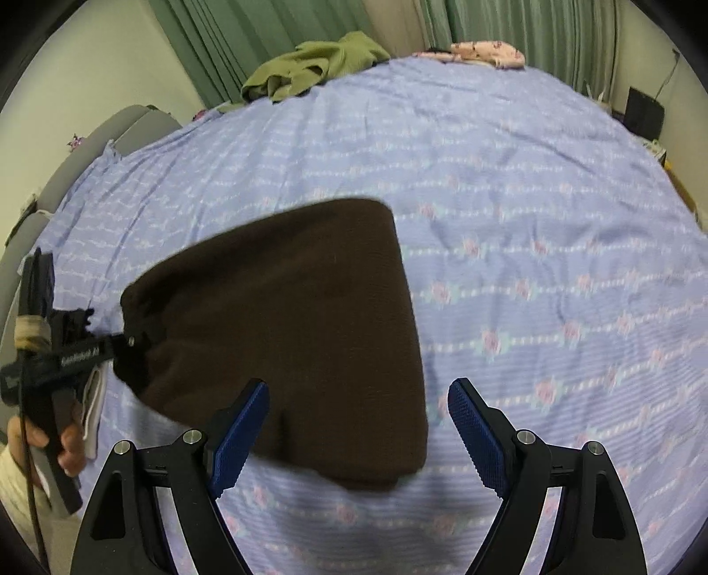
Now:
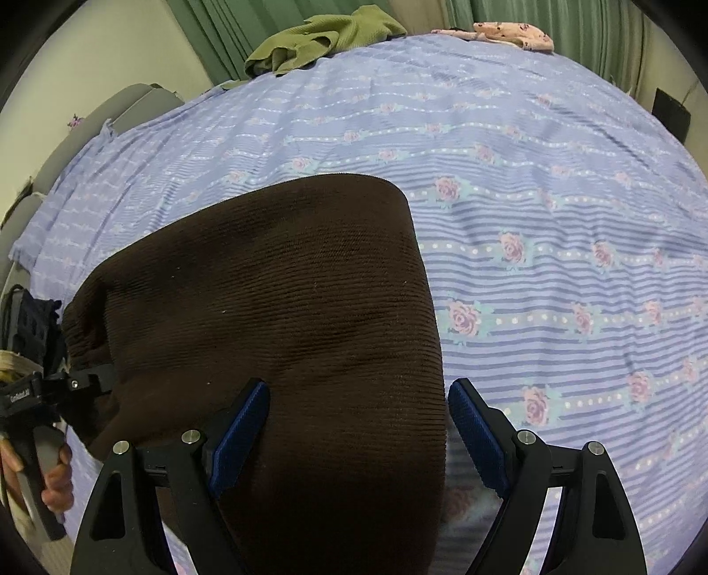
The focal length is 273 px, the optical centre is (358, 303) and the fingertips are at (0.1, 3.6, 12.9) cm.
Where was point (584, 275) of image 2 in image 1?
[524, 262]
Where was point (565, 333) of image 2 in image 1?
[508, 299]
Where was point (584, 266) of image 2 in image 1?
[525, 256]
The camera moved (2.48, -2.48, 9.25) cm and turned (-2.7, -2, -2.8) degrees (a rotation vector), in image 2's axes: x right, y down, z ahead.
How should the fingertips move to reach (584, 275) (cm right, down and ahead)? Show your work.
In image 1: (524, 262)
Lens distortion: too large to triangulate
Depth ≈ 13.4 cm
Right of the camera ≈ 14.9 cm
Down from the camera ≈ -1.8 cm
Offset = (right, down, depth) − fingertips = (14.9, -1.8, 13.4) − (0.1, 3.6, 12.9) = (14.8, -5.4, 0.5) cm
Between the fingers? no
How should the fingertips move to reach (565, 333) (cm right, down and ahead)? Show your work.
In image 1: (508, 299)
Lens distortion: too large to triangulate
Depth ≈ 12.3 cm
Right of the camera ≈ 11.9 cm
Down from the camera ≈ 1.7 cm
Offset = (right, down, depth) − fingertips = (11.9, 1.7, 12.3) − (0.1, 3.6, 12.9) = (11.8, -1.9, -0.6) cm
Between the fingers? no
